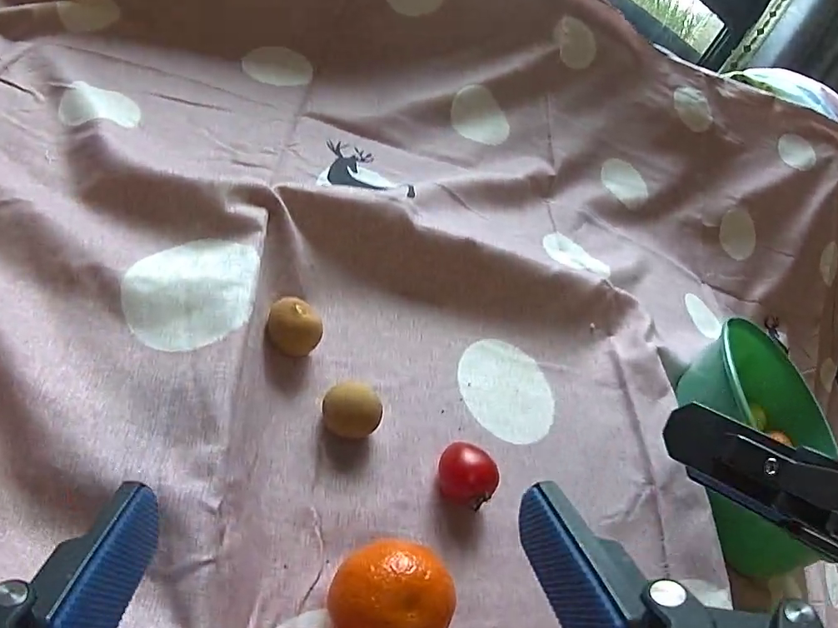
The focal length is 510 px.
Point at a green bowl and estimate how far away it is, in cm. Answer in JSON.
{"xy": [745, 368], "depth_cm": 33.9}
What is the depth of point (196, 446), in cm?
17.2
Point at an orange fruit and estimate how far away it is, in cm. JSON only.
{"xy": [393, 594], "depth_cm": 15.2}
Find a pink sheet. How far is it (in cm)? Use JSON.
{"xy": [4, 308], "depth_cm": 19.0}
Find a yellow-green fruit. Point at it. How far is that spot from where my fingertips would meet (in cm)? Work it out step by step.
Where the fingertips would meet: pixel (345, 485), depth ~ 13.1 cm
Yellow-green fruit: pixel (351, 410), depth ~ 21.7 cm
Forward = object depth - fingertip depth = 21.7 - 13.1 = 8.6 cm
Right of the fingertips ~ 0.3 cm
Down from the fingertips ~ -1.0 cm
Straight-line distance = sqrt(forward**2 + right**2 + down**2) = sqrt(8.6**2 + 0.3**2 + (-1.0)**2) = 8.7 cm
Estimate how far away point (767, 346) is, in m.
0.321
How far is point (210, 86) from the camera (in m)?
0.359
